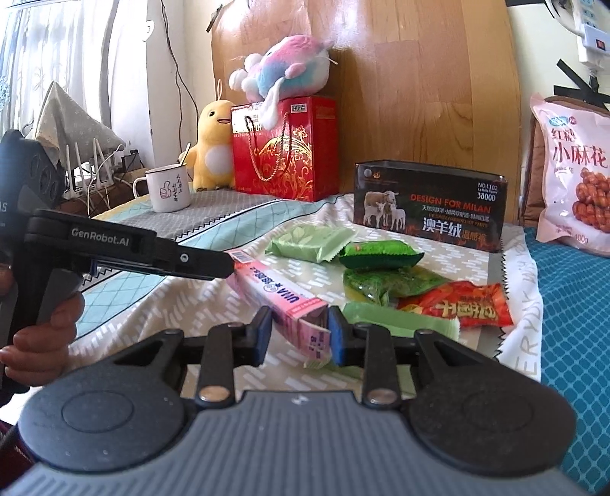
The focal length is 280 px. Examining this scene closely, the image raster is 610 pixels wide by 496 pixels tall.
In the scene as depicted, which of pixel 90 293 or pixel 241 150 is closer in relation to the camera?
pixel 90 293

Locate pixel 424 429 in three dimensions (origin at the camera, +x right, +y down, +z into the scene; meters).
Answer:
(0.024, 0.035, 0.041)

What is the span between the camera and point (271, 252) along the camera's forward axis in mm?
307

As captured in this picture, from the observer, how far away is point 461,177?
0.282 m

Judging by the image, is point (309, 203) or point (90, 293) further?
point (309, 203)

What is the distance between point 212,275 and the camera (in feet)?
0.566

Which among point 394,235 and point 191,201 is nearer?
point 394,235

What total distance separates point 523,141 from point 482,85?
0.389 feet

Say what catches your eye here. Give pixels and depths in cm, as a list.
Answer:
- red packet (458,305): 18.1 cm
- white mug (168,189): 50.1 cm
- open black box (427,208): 32.0 cm
- dark green packet (393,284): 21.5 cm
- bright green packet (381,255): 23.0 cm
- long pink snack box (280,300): 14.2 cm

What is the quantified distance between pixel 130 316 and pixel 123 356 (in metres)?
0.164

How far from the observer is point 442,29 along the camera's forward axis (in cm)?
34.1

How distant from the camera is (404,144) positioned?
48.7 cm

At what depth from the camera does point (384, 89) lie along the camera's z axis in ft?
1.519

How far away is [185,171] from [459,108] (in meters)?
0.529

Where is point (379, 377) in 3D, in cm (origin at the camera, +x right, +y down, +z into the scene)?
(2.0, 3.2, 6.2)

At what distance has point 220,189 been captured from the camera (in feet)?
2.148

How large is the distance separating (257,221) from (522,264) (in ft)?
1.157

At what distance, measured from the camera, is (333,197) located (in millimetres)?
533
